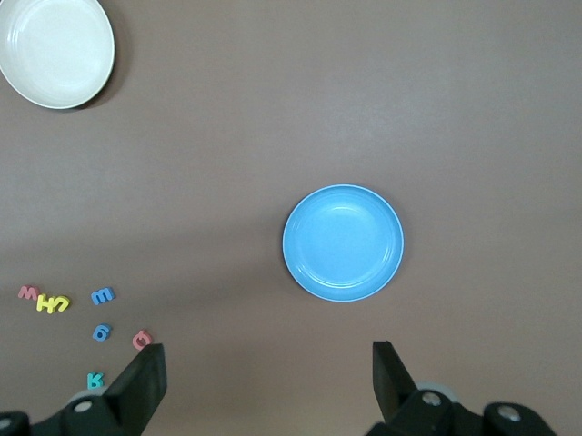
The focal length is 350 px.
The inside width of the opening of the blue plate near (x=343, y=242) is 0.186 metres.
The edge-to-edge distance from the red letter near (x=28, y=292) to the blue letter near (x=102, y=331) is 0.118 metres.
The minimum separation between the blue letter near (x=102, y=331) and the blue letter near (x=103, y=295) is 0.040 metres.
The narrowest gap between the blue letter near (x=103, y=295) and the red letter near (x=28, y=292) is 0.100 metres.
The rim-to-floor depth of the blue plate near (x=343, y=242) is 0.019 metres.
